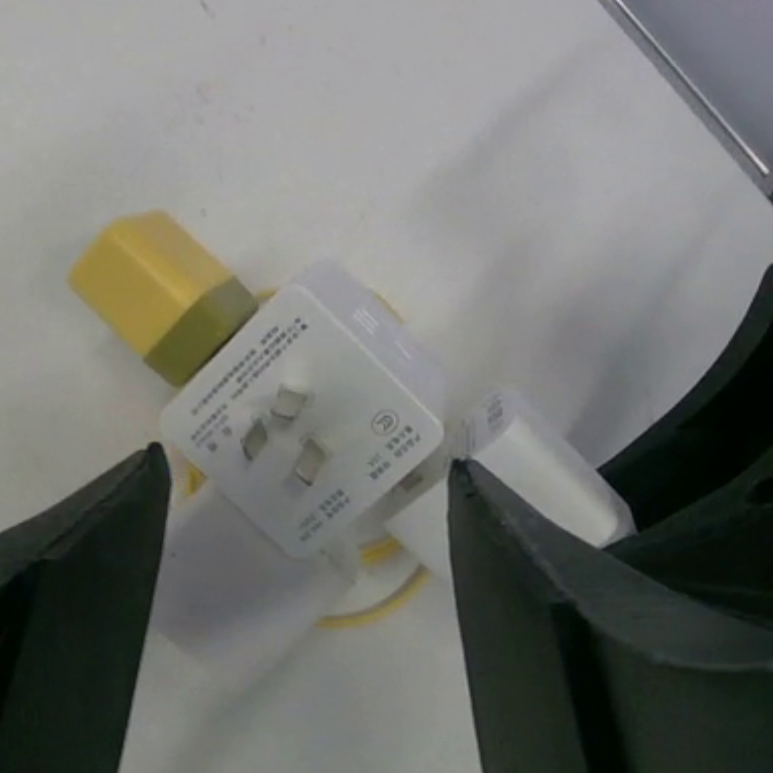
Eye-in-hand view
Q1. If a vertical line is drawn on the image halfway between the yellow plug and the white adapter cube at x=315, y=408, is the white adapter cube at x=315, y=408 to its right or left?
A1. Right

Q2. Starting above the white adapter cube at x=315, y=408, does the gripper need to move left in the image to reach the yellow plug?
A2. Yes

